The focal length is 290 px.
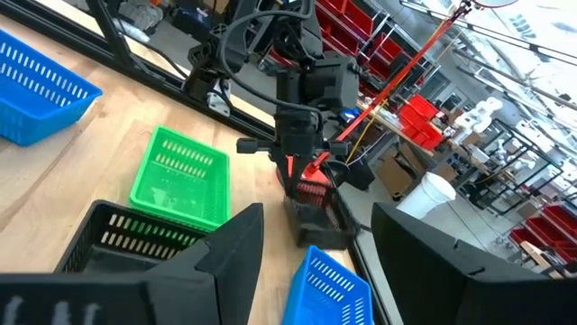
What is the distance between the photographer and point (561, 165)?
13.209 ft

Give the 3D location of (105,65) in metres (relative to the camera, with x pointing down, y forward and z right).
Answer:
(-0.182, 0.537, -0.344)

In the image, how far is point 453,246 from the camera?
0.069 metres

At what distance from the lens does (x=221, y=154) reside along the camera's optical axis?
0.441 meters

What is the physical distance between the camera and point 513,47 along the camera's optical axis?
4.170 meters

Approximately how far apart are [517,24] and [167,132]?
5.082 metres

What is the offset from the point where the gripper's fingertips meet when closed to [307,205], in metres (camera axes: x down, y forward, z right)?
(0.062, 0.452, 0.023)

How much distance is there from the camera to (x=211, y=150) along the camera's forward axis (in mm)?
433

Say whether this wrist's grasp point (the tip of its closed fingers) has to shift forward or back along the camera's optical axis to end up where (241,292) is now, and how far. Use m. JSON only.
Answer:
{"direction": "back", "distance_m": 0.035}

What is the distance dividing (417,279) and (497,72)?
5.539 meters

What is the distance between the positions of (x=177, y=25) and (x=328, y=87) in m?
3.440

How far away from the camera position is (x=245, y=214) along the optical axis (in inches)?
3.60

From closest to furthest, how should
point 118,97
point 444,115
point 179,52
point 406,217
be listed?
point 406,217 < point 118,97 < point 179,52 < point 444,115

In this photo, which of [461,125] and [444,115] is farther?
[444,115]

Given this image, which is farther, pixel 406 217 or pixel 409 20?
pixel 409 20

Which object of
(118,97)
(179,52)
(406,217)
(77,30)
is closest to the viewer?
(406,217)

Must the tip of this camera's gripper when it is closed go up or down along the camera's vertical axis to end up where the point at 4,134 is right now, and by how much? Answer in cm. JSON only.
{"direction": "up", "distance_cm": 5.1}

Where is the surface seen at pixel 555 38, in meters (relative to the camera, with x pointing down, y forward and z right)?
(-1.557, 3.603, 3.308)

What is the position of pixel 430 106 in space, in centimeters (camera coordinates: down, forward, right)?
(-51.8, 266.3, 128.7)

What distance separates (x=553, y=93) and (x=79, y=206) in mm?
5505

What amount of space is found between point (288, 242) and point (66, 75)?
15.56 inches

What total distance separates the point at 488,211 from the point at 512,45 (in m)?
2.670

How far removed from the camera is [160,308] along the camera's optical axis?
0.037 meters

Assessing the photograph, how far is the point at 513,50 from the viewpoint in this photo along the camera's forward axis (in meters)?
4.177

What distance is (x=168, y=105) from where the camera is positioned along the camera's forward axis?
56.7 cm

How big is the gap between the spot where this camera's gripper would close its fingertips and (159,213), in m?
0.245
